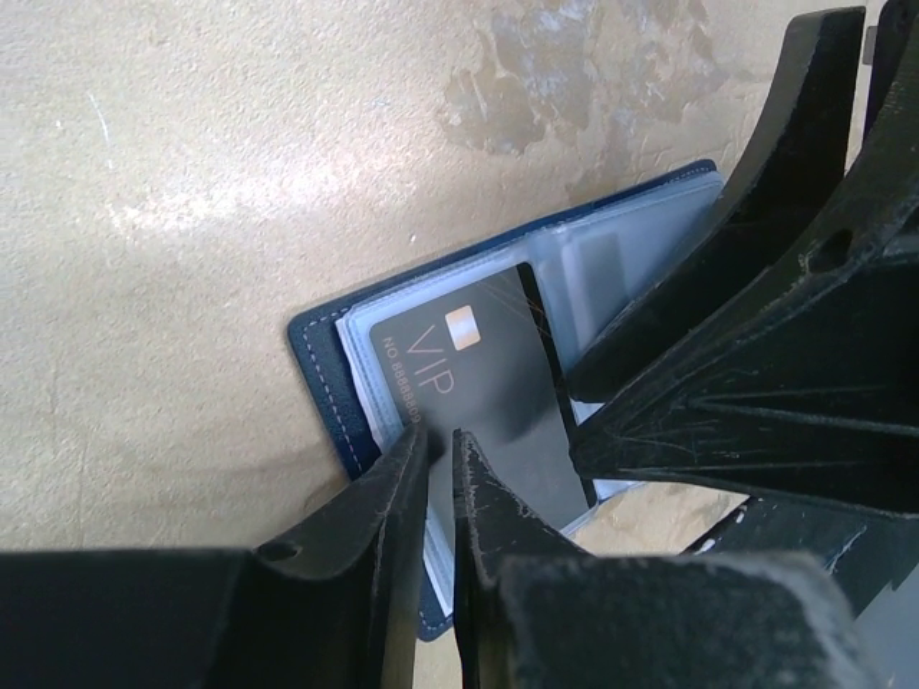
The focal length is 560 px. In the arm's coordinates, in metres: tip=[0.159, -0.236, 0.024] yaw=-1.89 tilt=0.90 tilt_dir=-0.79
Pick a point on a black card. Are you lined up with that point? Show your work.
Black card: at (467, 359)
Where the gripper would land if lowered straight down: (434, 440)
Gap right in the image ~ 0.013 m
Gap up in the image ~ 0.020 m
Image right, in the arm's axes = (cos(yaw), sin(yaw)) = (cos(-1.89), sin(-1.89)) = (-0.314, -0.949)
Image up, in the arm's axes = (-sin(yaw), cos(yaw)) = (0.949, -0.314)
Move = gap right * image right + gap up * image up = 0.013 * (-0.314, -0.949) + 0.020 * (0.949, -0.314) = (0.015, -0.019) m
Goal = tip + move = (0.159, -0.236) + (0.015, -0.019) = (0.174, -0.255) m
Distance to move = sqrt(0.015**2 + (-0.019)**2) = 0.024 m
Lined up (within 0.02 m)? 0.024 >= 0.02, so no
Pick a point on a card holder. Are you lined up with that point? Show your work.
Card holder: at (652, 216)
Where the gripper would land if lowered straight down: (434, 440)
Gap right in the image ~ 0.079 m
Gap up in the image ~ 0.066 m
Image right, in the arm's axes = (cos(yaw), sin(yaw)) = (cos(-1.89), sin(-1.89)) = (-0.314, -0.949)
Image up, in the arm's axes = (-sin(yaw), cos(yaw)) = (0.949, -0.314)
Move = gap right * image right + gap up * image up = 0.079 * (-0.314, -0.949) + 0.066 * (0.949, -0.314) = (0.038, -0.096) m
Goal = tip + move = (0.159, -0.236) + (0.038, -0.096) = (0.197, -0.332) m
Distance to move = sqrt(0.038**2 + (-0.096)**2) = 0.103 m
Lined up (within 0.02 m)? 0.103 >= 0.02, so no
